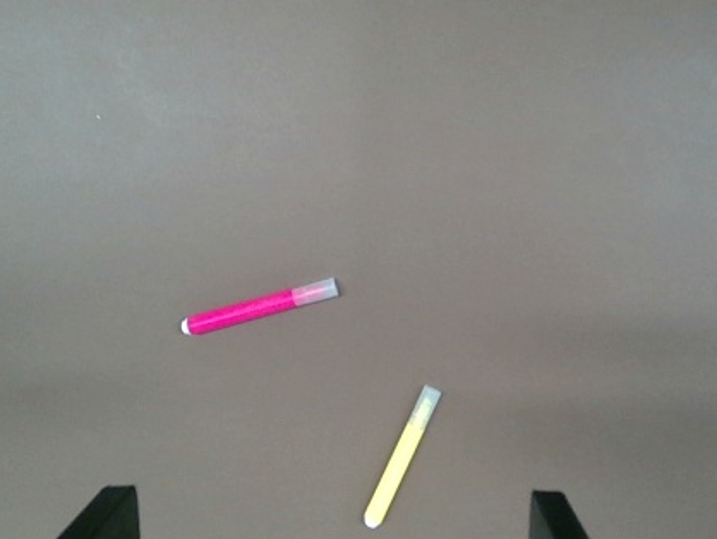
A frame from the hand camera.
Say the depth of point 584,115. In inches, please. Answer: 20.5 in.
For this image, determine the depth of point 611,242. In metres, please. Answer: 0.532 m.
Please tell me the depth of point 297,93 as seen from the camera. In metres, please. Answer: 0.534 m.
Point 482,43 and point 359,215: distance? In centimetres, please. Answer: 16.8 cm.
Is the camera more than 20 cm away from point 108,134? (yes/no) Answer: Yes.
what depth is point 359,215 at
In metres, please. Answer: 0.543 m.
